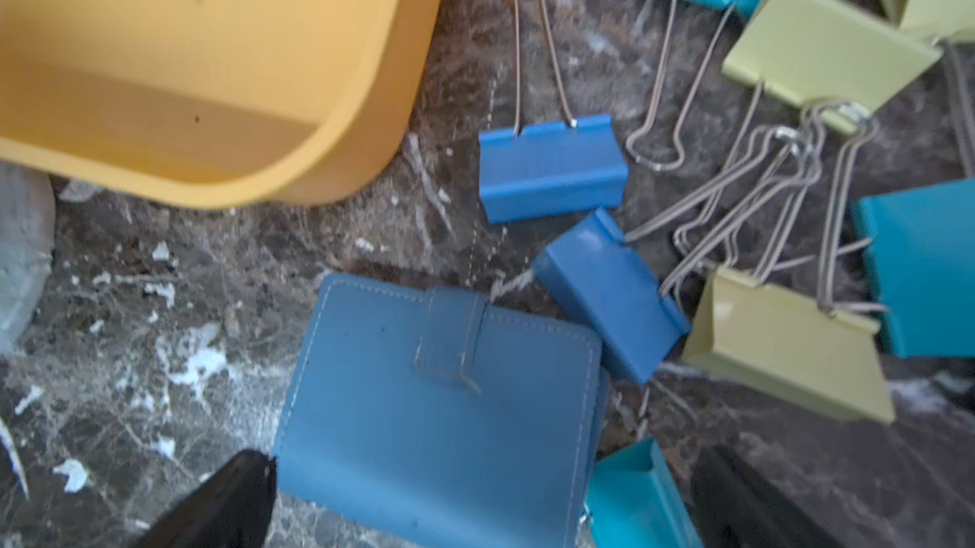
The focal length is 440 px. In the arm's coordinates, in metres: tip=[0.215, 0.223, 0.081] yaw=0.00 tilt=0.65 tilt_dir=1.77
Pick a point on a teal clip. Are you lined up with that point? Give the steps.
Teal clip: at (642, 517)
Spot straight below the gripper: (500, 422)
Gap right in the image ≈ 0.043 m
Gap up in the image ≈ -0.027 m
Image right, in the arm's axes = (cos(yaw), sin(yaw)) = (cos(0.00), sin(0.00)) = (1.000, 0.000)
Image up, in the arm's axes = (-sin(yaw), cos(yaw)) = (0.000, 1.000)
Move = gap right · image right + gap up · image up = 0.043 · (1.000, 0.000) + (-0.027) · (0.000, 1.000) = (0.043, -0.027) m
Goal = tip + move = (0.215, 0.223) + (0.043, -0.027) = (0.258, 0.196) m
Distance to move = √(0.043² + (-0.027)²) = 0.051 m
Lined up (within 0.02 m)? 0.051 ≥ 0.02, so no
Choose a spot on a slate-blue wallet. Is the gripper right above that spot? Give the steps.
Slate-blue wallet: at (439, 408)
Spot straight below the gripper: (500, 422)
Gap right in the image ≈ -0.020 m
Gap up in the image ≈ 0.003 m
Image right, in the arm's axes = (cos(yaw), sin(yaw)) = (cos(0.00), sin(0.00)) = (1.000, 0.000)
Image up, in the arm's axes = (-sin(yaw), cos(yaw)) = (0.000, 1.000)
Move = gap right · image right + gap up · image up = -0.020 · (1.000, 0.000) + 0.003 · (0.000, 1.000) = (-0.020, 0.003) m
Goal = tip + move = (0.215, 0.223) + (-0.020, 0.003) = (0.195, 0.226) m
Distance to move = √((-0.020)² + 0.003²) = 0.02022 m
Lined up (within 0.02 m)? 0.02022 ≥ 0.02, so no
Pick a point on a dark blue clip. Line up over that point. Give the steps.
Dark blue clip: at (550, 169)
Spot straight below the gripper: (500, 422)
Gap right in the image ≈ 0.017 m
Gap up in the image ≈ 0.077 m
Image right, in the arm's axes = (cos(yaw), sin(yaw)) = (cos(0.00), sin(0.00)) = (1.000, 0.000)
Image up, in the arm's axes = (-sin(yaw), cos(yaw)) = (0.000, 1.000)
Move = gap right · image right + gap up · image up = 0.017 · (1.000, 0.000) + 0.077 · (0.000, 1.000) = (0.017, 0.077) m
Goal = tip + move = (0.215, 0.223) + (0.017, 0.077) = (0.232, 0.300) m
Distance to move = √(0.017² + 0.077²) = 0.079 m
Lined up before the move (within 0.02 m)? 0.079 ≥ 0.02, so no
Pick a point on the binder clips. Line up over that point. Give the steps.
Binder clips: at (805, 340)
Spot straight below the gripper: (500, 422)
Gap right in the image ≈ 0.095 m
Gap up in the image ≈ 0.024 m
Image right, in the arm's axes = (cos(yaw), sin(yaw)) = (cos(0.00), sin(0.00)) = (1.000, 0.000)
Image up, in the arm's axes = (-sin(yaw), cos(yaw)) = (0.000, 1.000)
Move = gap right · image right + gap up · image up = 0.095 · (1.000, 0.000) + 0.024 · (0.000, 1.000) = (0.095, 0.024) m
Goal = tip + move = (0.215, 0.223) + (0.095, 0.024) = (0.310, 0.247) m
Distance to move = √(0.095² + 0.024²) = 0.098 m
Lined up before the move (within 0.02 m)? 0.098 ≥ 0.02, so no
